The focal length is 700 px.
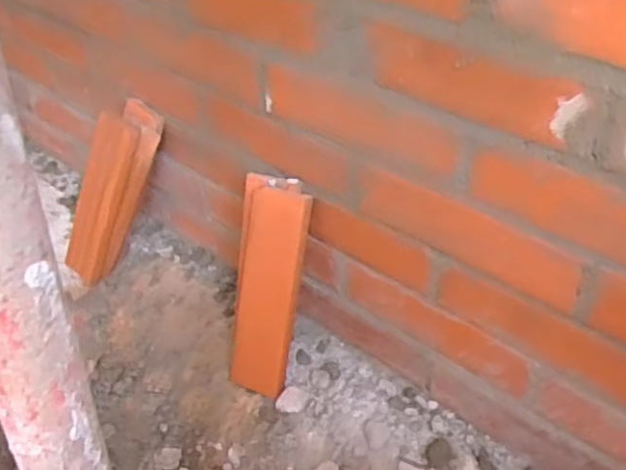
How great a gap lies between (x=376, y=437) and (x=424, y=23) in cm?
42.0

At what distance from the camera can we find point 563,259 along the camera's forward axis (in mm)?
553

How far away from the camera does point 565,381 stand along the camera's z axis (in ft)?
2.052

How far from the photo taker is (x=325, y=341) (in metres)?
0.864

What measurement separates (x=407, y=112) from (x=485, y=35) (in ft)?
0.336

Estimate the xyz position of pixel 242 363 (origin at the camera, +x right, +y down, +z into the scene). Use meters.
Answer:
(-0.081, 0.147, 0.796)

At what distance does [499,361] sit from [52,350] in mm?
482

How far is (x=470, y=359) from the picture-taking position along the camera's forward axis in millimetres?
699

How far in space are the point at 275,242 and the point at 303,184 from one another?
0.068 metres

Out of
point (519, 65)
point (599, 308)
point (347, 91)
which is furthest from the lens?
point (347, 91)

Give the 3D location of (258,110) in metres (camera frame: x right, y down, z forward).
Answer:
(-0.057, -0.131, 0.737)

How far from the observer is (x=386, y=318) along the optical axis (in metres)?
0.775

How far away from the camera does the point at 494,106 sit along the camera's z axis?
531 mm

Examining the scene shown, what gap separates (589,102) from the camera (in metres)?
0.474

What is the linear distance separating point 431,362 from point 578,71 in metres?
0.373

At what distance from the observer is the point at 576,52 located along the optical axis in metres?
0.463

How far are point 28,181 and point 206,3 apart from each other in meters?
0.516

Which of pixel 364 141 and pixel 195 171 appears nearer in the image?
pixel 364 141

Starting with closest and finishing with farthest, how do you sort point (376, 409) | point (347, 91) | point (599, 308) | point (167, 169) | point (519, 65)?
point (519, 65) → point (599, 308) → point (347, 91) → point (376, 409) → point (167, 169)

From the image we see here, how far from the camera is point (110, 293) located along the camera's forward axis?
928 millimetres

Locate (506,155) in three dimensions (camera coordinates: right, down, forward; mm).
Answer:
(149, -61, 545)

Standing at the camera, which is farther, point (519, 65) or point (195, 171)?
point (195, 171)

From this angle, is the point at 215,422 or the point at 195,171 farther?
the point at 195,171
